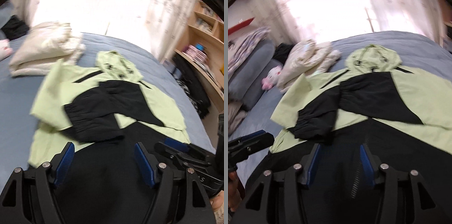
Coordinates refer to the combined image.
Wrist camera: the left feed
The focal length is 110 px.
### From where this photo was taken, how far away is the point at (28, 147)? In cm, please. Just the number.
16.7

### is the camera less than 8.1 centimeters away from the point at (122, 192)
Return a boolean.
False

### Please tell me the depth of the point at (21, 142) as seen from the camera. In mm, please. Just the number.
166

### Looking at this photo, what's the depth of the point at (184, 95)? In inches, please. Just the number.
26.0

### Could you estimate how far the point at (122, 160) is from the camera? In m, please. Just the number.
0.219

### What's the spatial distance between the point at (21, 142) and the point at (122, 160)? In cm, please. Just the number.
23.5

